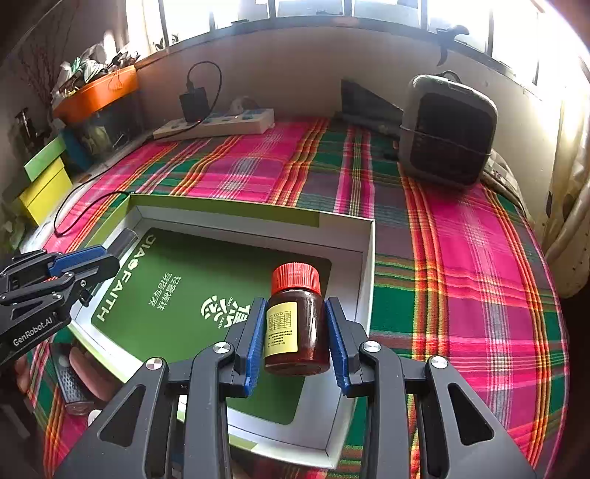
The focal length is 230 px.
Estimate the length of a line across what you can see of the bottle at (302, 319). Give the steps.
Physical size ≈ 2.7 cm
Edge pixels: (266, 319), (324, 319)
Size in the image = 324 - 266 = 58 px
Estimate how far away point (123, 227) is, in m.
0.19
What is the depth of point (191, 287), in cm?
15.9
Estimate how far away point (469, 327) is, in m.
0.12
